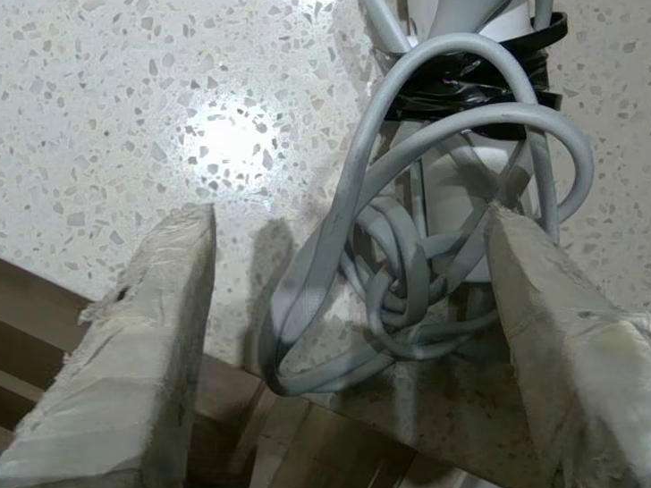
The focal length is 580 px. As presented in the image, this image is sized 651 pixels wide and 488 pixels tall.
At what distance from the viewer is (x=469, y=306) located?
0.191 metres

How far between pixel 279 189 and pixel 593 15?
4.92 inches

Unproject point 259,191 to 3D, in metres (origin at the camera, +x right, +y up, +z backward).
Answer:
(-0.023, 0.018, -0.204)

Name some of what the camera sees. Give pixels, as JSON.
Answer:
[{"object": "cord coil", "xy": [410, 291]}]

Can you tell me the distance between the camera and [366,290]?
0.594 feet

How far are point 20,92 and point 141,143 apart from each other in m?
0.045

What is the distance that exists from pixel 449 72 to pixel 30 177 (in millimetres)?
145

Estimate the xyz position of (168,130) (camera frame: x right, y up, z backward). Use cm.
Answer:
(-5.5, 4.0, -20.1)

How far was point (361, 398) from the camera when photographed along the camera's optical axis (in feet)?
0.664

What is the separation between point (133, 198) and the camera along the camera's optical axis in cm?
20.2

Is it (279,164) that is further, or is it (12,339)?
(12,339)

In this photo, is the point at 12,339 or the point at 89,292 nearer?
the point at 89,292

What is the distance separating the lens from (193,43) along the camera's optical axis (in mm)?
200

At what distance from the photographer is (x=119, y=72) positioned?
0.199 metres

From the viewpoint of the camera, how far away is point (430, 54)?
135mm

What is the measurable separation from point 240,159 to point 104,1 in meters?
0.071

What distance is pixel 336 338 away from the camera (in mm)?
194

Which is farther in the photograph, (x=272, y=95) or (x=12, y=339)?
(x=12, y=339)
